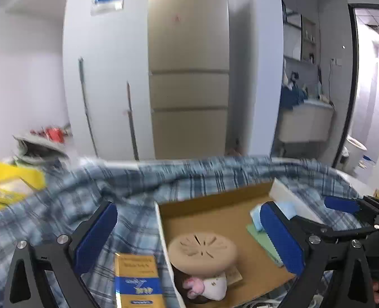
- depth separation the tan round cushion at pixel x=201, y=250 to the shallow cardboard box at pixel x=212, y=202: 12.4 centimetres
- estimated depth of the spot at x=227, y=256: 16.1 centimetres
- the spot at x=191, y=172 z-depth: 40.7 centimetres
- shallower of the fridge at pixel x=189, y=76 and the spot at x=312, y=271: the spot at x=312, y=271
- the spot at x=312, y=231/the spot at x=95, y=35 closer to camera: the spot at x=312, y=231
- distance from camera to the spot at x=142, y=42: 127.6 centimetres
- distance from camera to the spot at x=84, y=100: 141.9 centimetres
